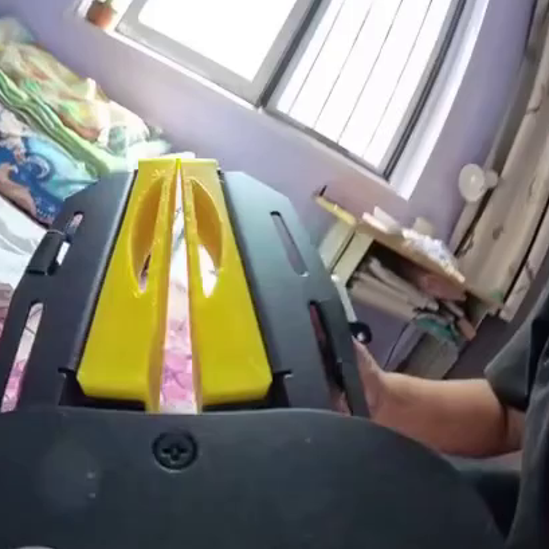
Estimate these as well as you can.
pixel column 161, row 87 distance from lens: 1.8 m
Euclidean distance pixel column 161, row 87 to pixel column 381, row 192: 1.4 m
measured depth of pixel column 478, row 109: 2.2 m
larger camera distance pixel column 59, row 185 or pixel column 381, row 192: pixel column 381, row 192
